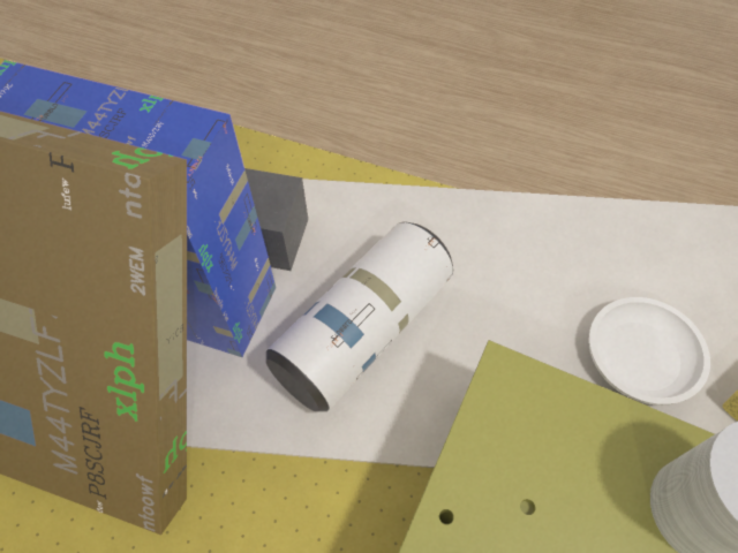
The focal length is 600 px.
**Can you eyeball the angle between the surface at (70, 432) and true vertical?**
29°

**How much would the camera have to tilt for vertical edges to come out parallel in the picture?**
58°

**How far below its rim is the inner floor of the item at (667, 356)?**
1.2 centimetres

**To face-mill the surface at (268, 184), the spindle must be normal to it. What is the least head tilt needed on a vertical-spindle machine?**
0°

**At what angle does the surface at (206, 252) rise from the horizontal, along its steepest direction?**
90°

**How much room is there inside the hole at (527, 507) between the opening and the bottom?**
0.5 centimetres

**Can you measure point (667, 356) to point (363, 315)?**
20.8 centimetres

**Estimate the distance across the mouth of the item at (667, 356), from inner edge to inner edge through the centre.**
6.9 centimetres

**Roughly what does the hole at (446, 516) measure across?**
0.7 centimetres

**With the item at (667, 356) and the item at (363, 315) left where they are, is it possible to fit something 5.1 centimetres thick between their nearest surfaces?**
Yes

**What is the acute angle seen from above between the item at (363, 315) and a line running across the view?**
49°

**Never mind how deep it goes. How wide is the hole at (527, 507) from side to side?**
0.7 centimetres

